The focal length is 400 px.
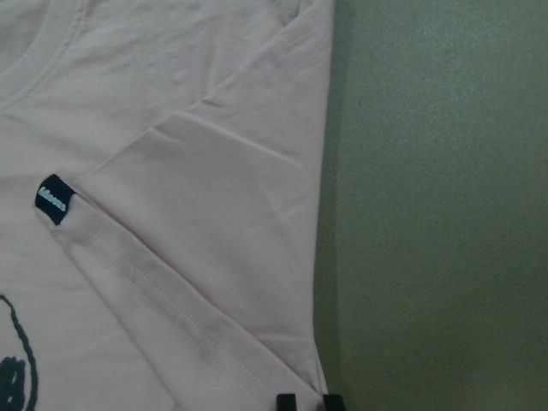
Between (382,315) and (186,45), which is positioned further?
(186,45)

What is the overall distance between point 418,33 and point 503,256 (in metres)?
0.108

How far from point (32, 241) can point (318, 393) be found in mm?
158

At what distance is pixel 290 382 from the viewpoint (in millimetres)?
165

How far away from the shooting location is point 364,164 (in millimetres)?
181

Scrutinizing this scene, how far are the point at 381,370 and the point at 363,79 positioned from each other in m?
0.131

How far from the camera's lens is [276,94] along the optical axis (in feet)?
0.627

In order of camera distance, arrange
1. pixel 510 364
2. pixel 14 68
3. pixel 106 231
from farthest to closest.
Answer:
1. pixel 14 68
2. pixel 106 231
3. pixel 510 364

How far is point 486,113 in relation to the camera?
176 millimetres

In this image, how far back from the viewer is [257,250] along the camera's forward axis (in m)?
0.182

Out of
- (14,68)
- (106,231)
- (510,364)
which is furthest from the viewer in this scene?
(14,68)

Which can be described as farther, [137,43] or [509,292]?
[137,43]

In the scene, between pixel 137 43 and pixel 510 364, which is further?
pixel 137 43

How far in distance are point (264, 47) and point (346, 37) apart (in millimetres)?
40

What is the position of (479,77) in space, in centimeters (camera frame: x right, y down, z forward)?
(9.2, -5.7, 17.8)

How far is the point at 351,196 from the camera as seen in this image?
0.592 ft

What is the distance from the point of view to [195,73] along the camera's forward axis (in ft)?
0.655

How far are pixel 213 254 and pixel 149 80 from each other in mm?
96

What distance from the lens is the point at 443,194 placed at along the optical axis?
0.174 metres

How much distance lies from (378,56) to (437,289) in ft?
0.360

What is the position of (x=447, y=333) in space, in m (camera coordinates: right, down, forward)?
(0.072, 0.054, 0.166)

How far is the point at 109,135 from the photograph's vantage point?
20.2 cm

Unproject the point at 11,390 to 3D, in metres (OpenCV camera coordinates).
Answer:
(-0.128, 0.090, 0.191)
